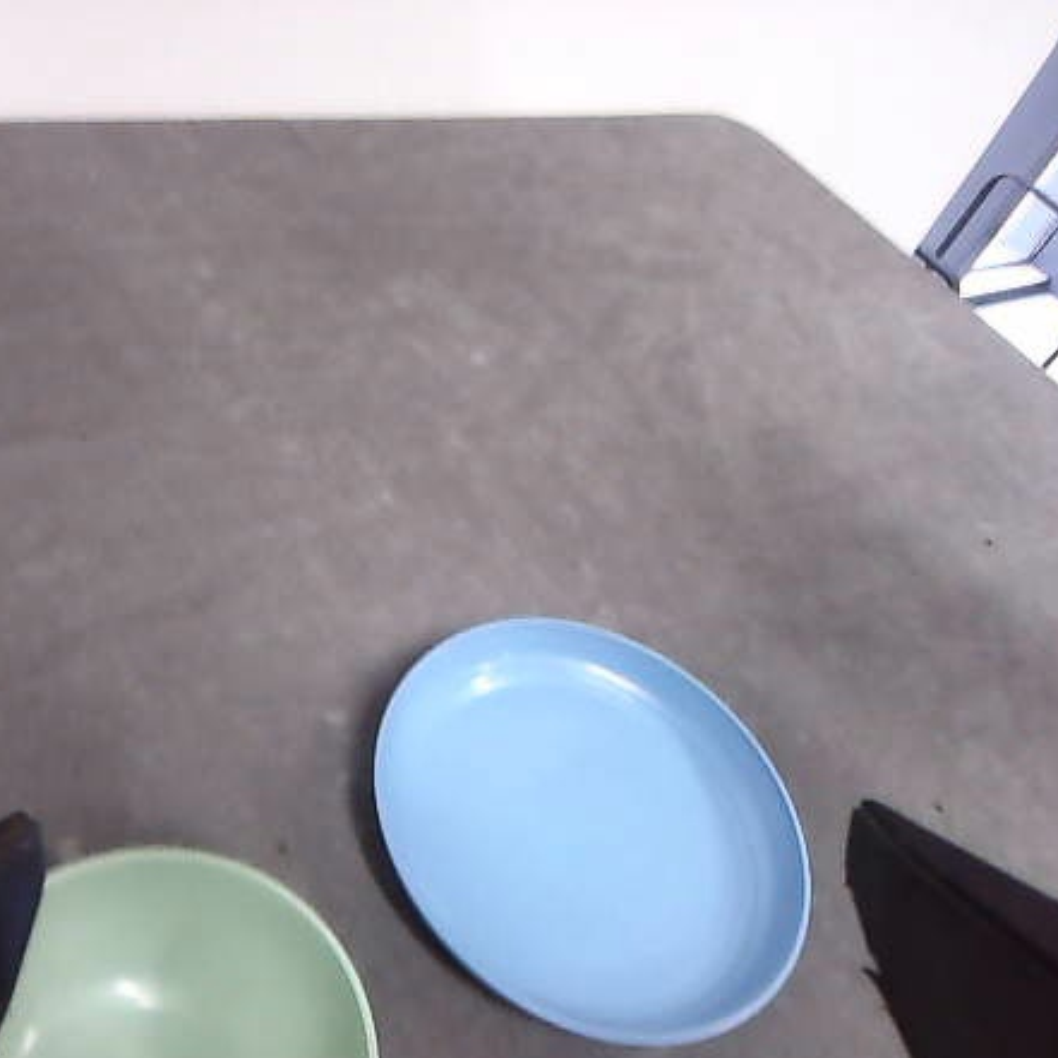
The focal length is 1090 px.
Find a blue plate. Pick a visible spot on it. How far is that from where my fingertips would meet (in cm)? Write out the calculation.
Where the fingertips would meet: at (458, 838), depth ≈ 12.3 cm
Blue plate: at (593, 838), depth ≈ 48.1 cm
Forward = object depth - fingertip depth = 48.1 - 12.3 = 35.8 cm
Right of the fingertips ≈ 6.2 cm
Down from the fingertips ≈ 8.6 cm
Total distance = √(forward² + right² + down²) = √(35.8² + 6.2² + 8.6²) = 37.3 cm
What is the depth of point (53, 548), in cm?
49.9
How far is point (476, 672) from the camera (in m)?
0.52
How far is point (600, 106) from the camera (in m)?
1.02
